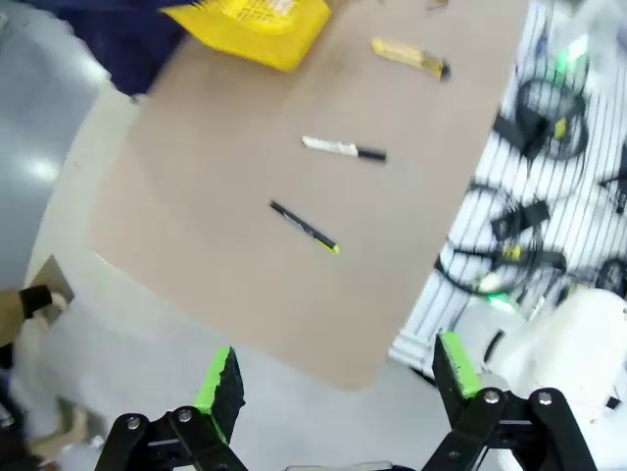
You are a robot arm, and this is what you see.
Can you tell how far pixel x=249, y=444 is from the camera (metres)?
About 1.418 metres from the camera.
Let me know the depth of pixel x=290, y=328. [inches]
21.9 inches.
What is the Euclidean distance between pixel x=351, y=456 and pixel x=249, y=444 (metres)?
0.464 metres or so.
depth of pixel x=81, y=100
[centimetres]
159.4 centimetres.
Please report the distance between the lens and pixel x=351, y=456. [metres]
1.360 metres, roughly.
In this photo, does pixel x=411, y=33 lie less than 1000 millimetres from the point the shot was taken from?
yes
